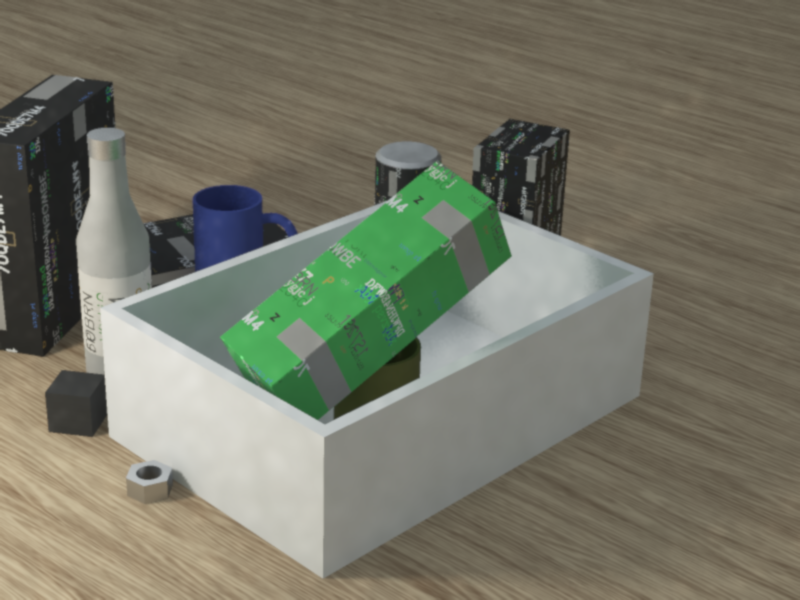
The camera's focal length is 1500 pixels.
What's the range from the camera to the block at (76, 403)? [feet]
4.0
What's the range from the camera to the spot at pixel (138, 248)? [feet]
4.1
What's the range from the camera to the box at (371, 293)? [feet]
3.7
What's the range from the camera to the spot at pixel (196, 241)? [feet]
4.7
